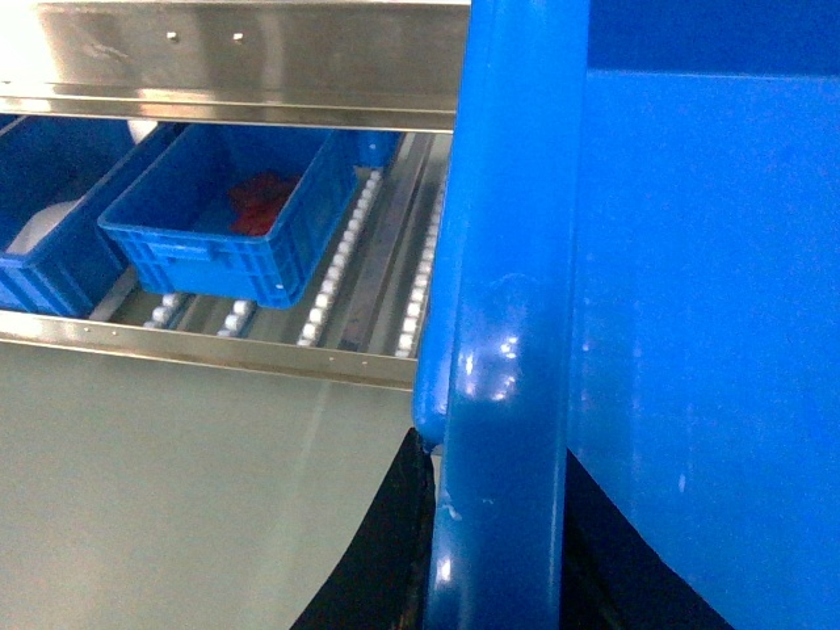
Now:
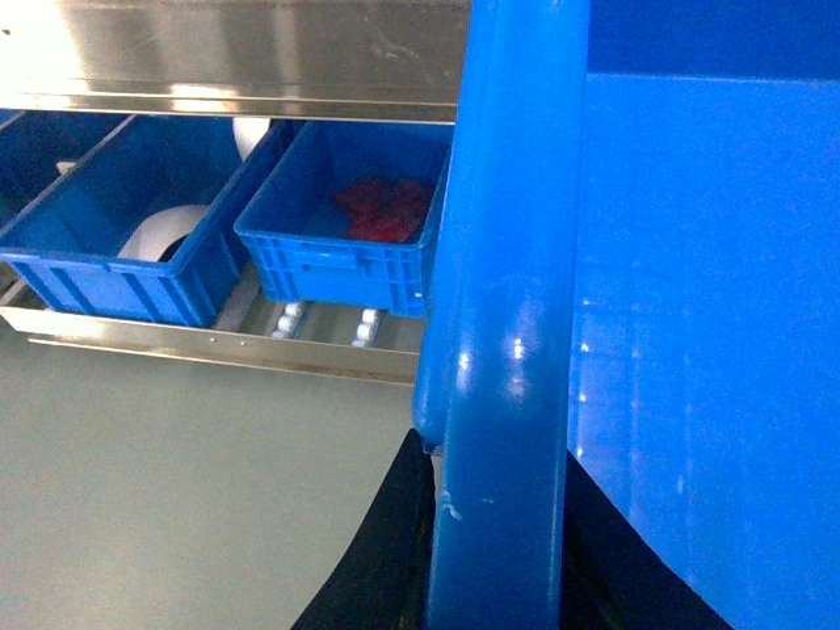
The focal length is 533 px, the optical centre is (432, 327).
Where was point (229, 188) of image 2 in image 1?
[102, 182]
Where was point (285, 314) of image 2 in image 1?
[162, 305]
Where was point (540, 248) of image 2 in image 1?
moved
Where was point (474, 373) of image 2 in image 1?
moved
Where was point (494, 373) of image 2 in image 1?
moved
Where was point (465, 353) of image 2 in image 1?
moved
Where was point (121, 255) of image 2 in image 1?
[1, 248]
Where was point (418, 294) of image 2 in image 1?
[279, 286]
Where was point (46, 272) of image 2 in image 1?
out of view
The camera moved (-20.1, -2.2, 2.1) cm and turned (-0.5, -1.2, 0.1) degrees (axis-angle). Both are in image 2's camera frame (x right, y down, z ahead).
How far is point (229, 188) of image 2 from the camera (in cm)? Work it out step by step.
In image 1: (102, 182)
Lens distortion: small
Corrected for the turn = (102, 182) rotated by (0.5, 1.2, -0.1) degrees = (116, 179)
Disparity in x = 116 - 229 = -113 px
Pixels from centre = 116 - 432 = -316 px
Depth = (focal length * move right - pixels from centre * move ahead) / disparity = (533 * (-20.1) - (-316) * 2.1) / (-113) = (-10713.3 - (-663.6)) / (-113) = -10049.7 / (-113) = 88.9 cm
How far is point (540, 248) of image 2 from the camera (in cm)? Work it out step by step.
In image 1: it moved, so can't triangulate
Estimated depth: about 7.1 cm
